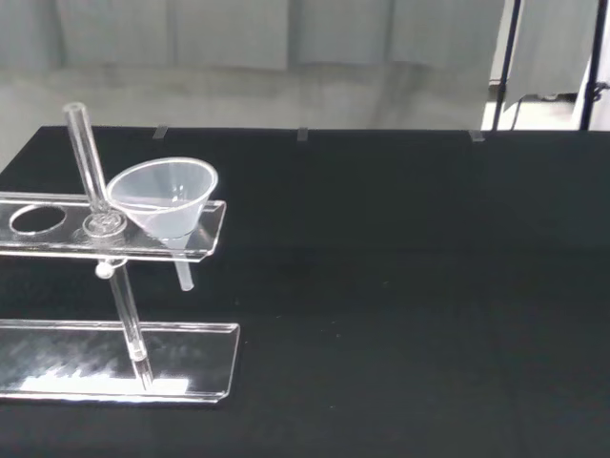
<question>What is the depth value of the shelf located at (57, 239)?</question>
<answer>48.1 cm</answer>
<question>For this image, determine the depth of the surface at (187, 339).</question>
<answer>62.9 cm</answer>
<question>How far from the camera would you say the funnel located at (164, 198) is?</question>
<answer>50.7 cm</answer>
